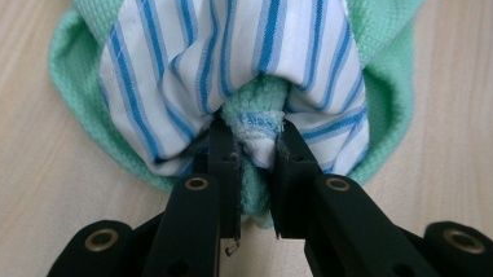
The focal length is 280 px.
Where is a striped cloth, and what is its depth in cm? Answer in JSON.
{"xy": [218, 26], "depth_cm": 7.9}
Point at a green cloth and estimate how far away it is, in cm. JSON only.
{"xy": [395, 1], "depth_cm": 11.4}
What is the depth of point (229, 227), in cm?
7.7
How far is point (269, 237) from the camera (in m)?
0.113
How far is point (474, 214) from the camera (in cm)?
12.0
